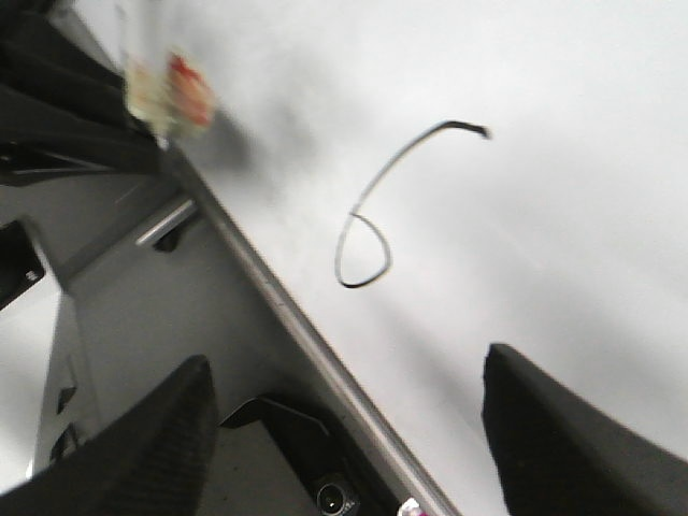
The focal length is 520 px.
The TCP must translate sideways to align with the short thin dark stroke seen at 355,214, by 0.2 inches right.
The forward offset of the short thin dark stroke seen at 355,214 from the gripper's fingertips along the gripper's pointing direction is 6.4 inches.
